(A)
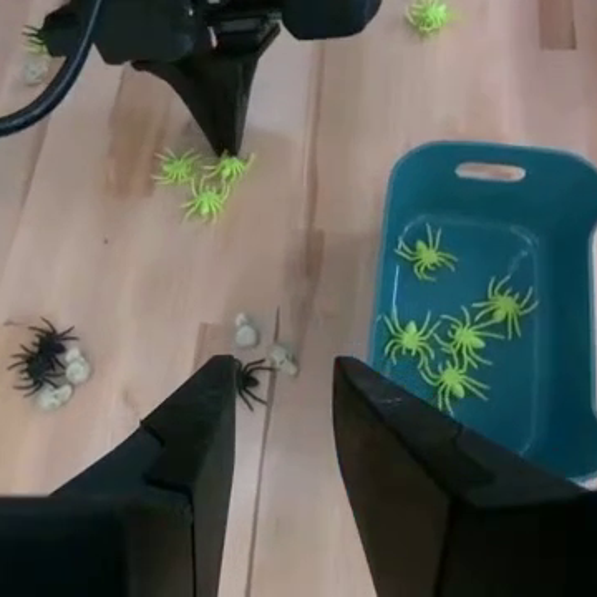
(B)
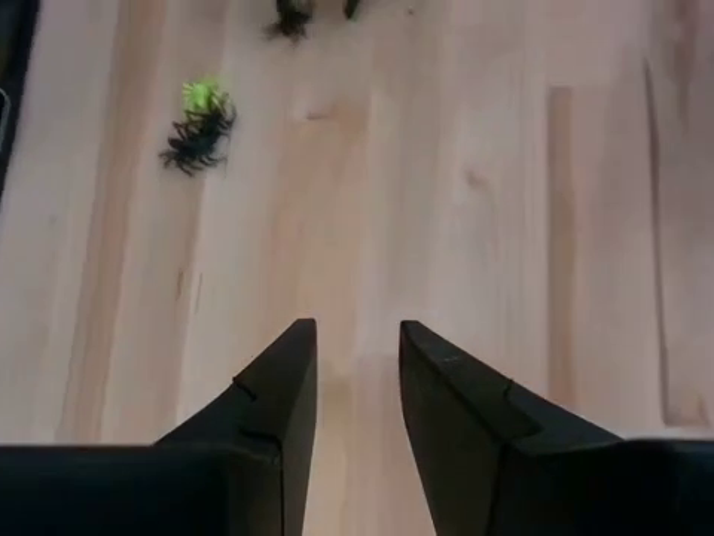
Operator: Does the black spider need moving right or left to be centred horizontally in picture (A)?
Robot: right
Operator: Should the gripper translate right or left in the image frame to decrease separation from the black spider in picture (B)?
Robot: left
